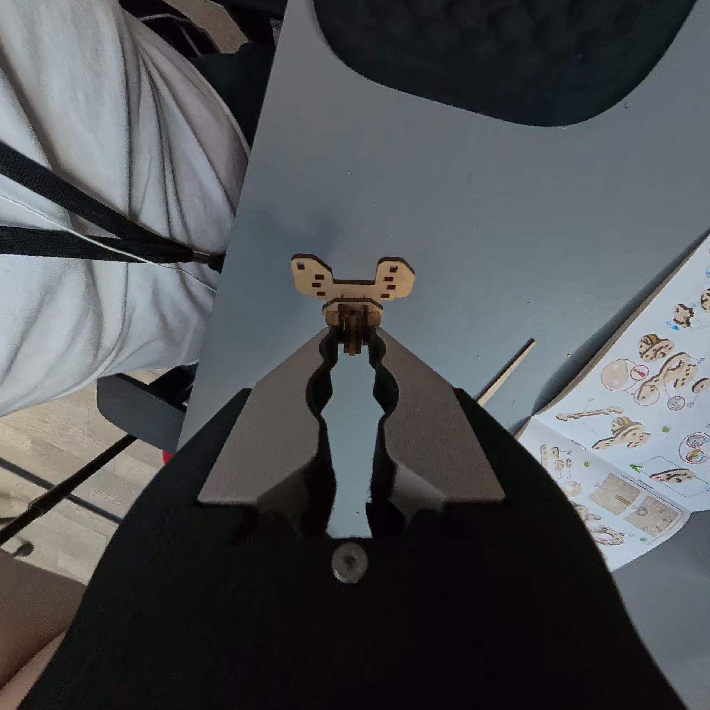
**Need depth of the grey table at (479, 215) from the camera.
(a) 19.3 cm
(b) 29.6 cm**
a

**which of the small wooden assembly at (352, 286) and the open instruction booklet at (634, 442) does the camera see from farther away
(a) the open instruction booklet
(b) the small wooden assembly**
a

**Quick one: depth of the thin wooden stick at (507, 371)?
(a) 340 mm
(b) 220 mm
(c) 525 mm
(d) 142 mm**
b

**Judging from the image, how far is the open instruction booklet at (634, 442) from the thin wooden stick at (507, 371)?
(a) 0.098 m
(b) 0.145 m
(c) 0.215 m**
a

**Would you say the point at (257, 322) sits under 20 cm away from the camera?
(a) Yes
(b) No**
b

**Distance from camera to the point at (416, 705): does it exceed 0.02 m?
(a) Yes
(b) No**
a

